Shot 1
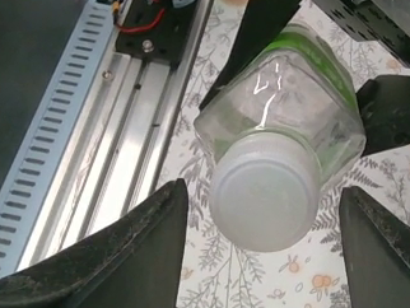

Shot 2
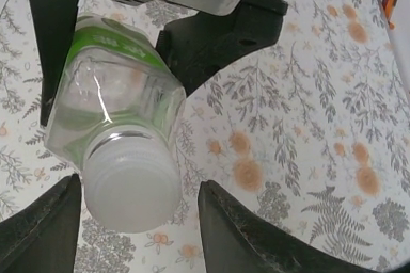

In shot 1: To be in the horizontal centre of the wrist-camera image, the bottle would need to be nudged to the left.
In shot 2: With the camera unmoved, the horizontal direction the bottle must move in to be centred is right.
